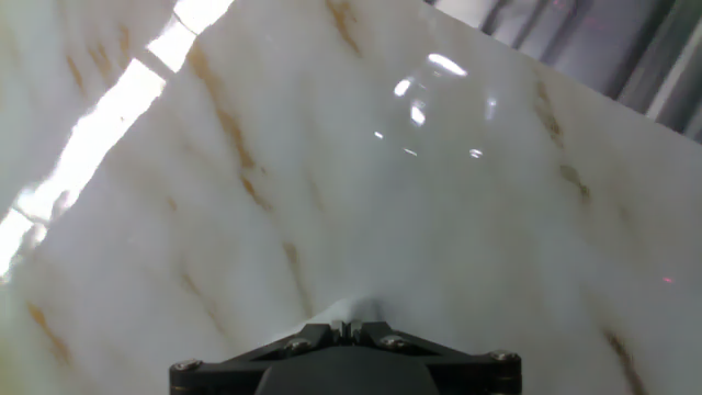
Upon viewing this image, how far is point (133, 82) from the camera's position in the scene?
0.988 feet

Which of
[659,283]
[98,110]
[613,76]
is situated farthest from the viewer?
[98,110]

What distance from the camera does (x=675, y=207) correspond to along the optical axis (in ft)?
0.858

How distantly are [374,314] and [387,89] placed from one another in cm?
12.7

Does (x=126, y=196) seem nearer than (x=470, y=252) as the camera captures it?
No

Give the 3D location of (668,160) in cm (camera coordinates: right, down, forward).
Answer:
(16.8, -1.7, 26.6)

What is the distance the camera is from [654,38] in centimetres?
28.0

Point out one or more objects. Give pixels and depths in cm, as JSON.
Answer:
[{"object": "white sponge", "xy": [353, 311], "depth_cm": 26.8}]

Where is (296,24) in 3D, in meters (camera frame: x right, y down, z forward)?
(-0.035, -0.101, 0.298)

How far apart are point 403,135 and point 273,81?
8.3 cm

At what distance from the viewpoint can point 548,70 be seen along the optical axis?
281mm

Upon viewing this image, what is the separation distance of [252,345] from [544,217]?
17.2 cm

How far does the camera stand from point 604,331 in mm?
255

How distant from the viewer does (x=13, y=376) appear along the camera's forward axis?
279 mm

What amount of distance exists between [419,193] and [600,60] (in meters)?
0.127

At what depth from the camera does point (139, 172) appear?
292mm

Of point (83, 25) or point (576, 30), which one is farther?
point (83, 25)

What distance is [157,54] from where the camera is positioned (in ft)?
0.993
